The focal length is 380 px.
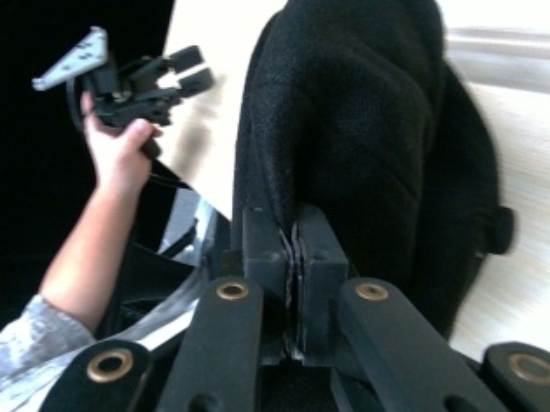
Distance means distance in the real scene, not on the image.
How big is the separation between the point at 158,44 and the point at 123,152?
0.996m

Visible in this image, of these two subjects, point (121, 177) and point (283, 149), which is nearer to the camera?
point (283, 149)

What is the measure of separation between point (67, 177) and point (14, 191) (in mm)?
168

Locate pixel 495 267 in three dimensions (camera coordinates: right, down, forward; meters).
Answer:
(0.130, 0.037, 0.235)

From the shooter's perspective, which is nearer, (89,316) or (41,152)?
(89,316)

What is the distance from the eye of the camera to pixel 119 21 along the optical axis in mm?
1161

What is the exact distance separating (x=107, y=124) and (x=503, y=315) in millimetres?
402

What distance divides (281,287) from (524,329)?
0.201 metres

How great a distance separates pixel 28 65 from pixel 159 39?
42.0 cm

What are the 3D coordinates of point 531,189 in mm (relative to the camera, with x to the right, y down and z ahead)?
(144, -9, 224)

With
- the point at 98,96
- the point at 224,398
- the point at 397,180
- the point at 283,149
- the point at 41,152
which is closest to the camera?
the point at 224,398

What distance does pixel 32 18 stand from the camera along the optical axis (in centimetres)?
101.4

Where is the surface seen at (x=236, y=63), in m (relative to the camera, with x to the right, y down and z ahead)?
(-0.047, -0.174, 0.460)

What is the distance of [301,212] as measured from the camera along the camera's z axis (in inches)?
4.58

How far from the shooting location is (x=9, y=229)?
1.244 m

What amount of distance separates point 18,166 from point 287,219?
1356 mm

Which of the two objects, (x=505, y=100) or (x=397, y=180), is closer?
(x=397, y=180)

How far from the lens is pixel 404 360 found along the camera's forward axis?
0.057 metres

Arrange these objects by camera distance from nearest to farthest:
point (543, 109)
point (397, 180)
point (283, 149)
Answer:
point (283, 149) → point (397, 180) → point (543, 109)

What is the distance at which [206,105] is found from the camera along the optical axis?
1.669 ft

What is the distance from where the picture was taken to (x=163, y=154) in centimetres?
60.1

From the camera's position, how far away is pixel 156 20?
1.230m

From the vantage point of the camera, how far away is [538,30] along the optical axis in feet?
0.736
